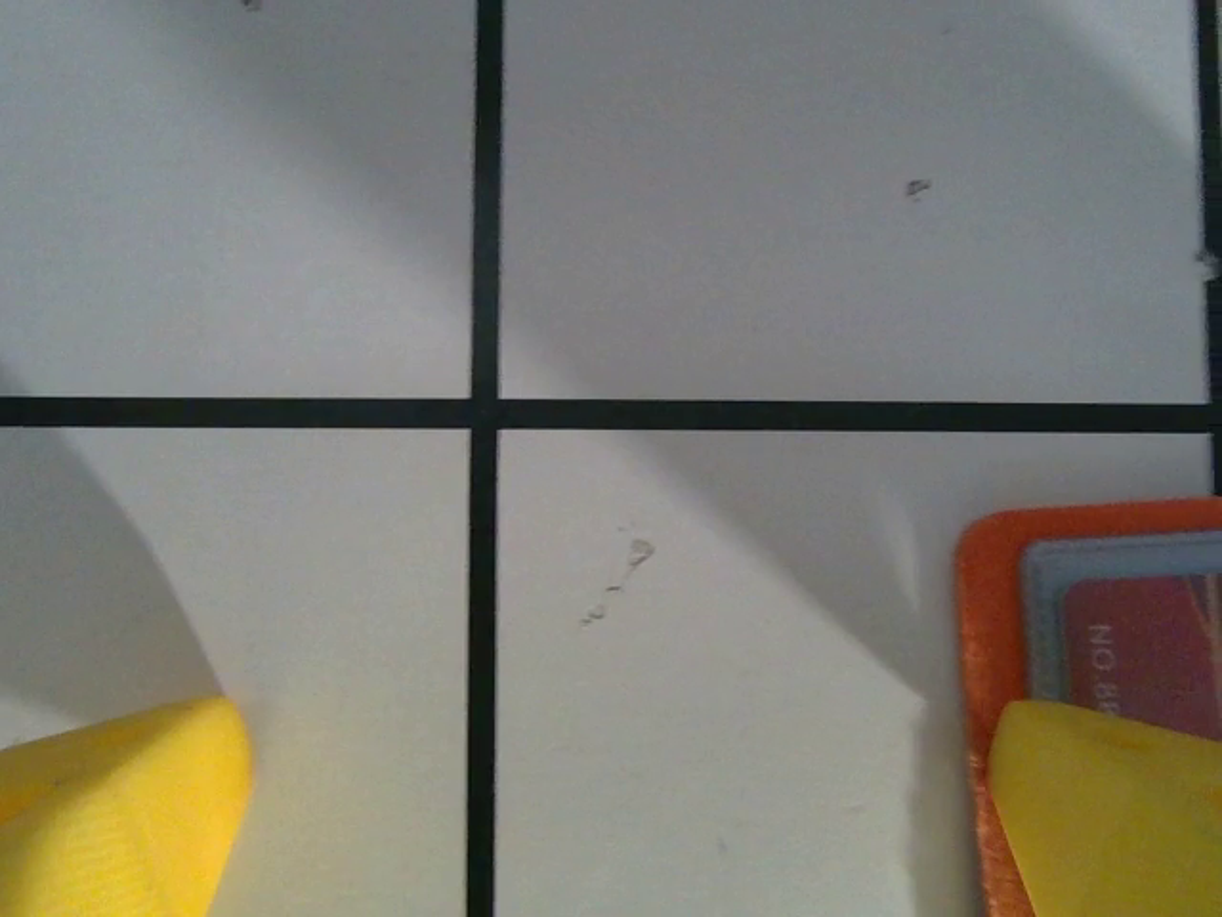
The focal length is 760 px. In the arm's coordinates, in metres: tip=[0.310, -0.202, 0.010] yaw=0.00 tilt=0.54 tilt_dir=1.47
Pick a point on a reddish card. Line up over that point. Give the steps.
Reddish card: pixel (1146, 652)
Spot straight below the gripper: (616, 730)
Error right in the image ~ 0.066 m
Error up in the image ~ 0.011 m
Image right, in the arm's axes = (cos(yaw), sin(yaw)) = (cos(0.00), sin(0.00)) = (1.000, 0.000)
Image up, in the arm's axes = (-sin(yaw), cos(yaw)) = (0.000, 1.000)
Move = error right * image right + error up * image up = 0.066 * (1.000, 0.000) + 0.011 * (0.000, 1.000) = (0.066, 0.011) m
Target = tip + move = (0.310, -0.202) + (0.066, 0.011) = (0.376, -0.191) m
Distance to move = sqrt(0.066**2 + 0.011**2) = 0.067 m
Lined up before the move (within 0.02 m)? 0.067 >= 0.02, so no
